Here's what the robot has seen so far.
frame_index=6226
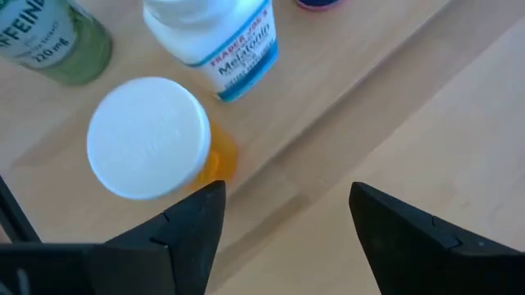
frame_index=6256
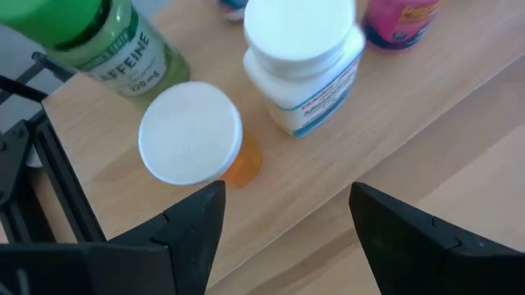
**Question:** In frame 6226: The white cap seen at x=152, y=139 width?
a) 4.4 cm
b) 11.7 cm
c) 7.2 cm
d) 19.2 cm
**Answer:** a

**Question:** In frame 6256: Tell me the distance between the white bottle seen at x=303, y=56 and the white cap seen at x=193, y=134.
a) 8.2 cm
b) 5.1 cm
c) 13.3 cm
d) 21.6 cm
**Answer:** b

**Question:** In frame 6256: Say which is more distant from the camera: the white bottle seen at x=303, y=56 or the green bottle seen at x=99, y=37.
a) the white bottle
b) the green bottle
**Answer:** b

